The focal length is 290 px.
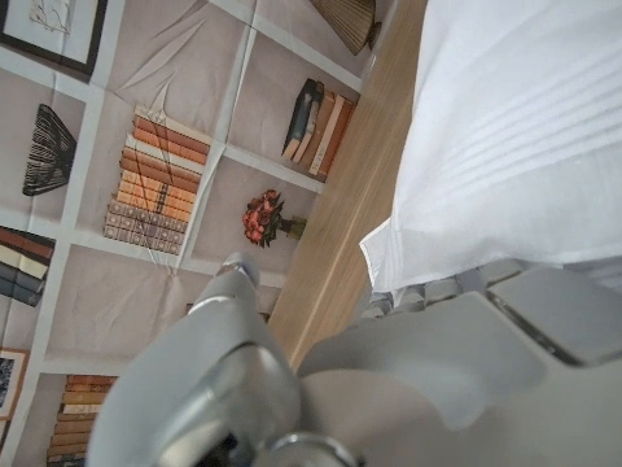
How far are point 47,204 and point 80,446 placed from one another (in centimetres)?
39.8

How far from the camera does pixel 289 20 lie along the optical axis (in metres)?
0.435

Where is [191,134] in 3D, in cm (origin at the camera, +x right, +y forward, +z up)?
(-17.6, 44.2, 13.4)

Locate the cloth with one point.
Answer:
(566, 143)

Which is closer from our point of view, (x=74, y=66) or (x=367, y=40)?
(x=74, y=66)

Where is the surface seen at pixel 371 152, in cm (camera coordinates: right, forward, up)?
(8.3, 38.8, 10.0)

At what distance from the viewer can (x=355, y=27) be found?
460 mm

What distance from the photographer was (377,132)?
1.275 feet

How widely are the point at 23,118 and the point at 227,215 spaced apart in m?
0.268

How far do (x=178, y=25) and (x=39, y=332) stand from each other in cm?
46.1

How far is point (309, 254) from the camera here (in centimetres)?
48.2

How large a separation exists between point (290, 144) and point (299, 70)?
10.2 cm

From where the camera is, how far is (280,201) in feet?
1.663

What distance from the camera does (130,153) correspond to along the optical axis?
429 millimetres

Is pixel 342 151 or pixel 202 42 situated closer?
pixel 202 42

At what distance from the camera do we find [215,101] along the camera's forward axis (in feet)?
1.438

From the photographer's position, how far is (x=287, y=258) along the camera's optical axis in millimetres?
543
